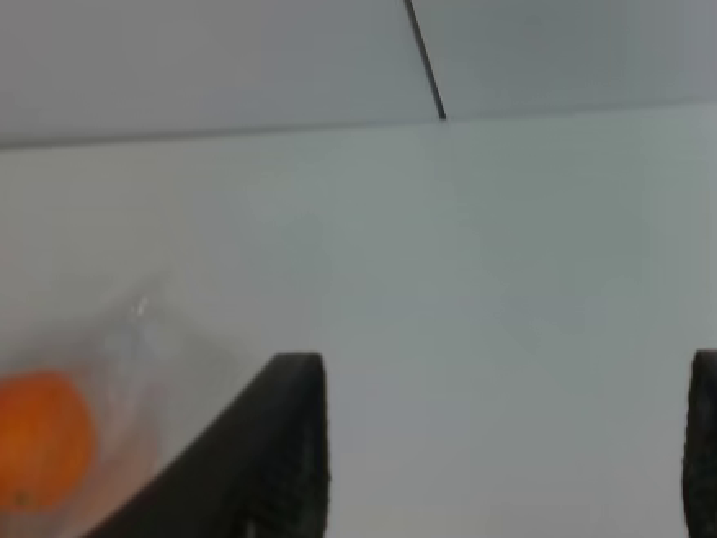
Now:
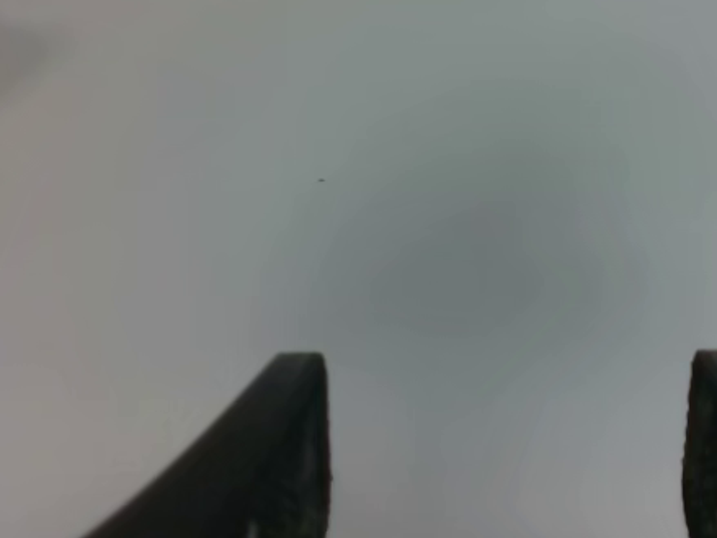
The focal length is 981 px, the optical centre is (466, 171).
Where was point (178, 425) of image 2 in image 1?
out of view
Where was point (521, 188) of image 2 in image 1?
out of view
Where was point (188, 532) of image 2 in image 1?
on the gripper
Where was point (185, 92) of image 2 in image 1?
[365, 468]
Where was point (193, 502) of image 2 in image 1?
on the gripper
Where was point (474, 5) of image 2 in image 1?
[640, 406]
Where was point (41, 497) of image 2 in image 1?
out of view
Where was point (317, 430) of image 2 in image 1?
on the gripper
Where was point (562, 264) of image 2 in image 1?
out of view
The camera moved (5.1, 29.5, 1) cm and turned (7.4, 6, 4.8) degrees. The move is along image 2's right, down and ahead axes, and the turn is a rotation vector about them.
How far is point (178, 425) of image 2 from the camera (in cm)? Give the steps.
Same point in image 1: out of view, so can't triangulate
Depth ≈ 39.8 cm
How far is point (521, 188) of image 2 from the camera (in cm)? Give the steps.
Same point in image 1: out of view, so can't triangulate
Depth ≈ 45.4 cm
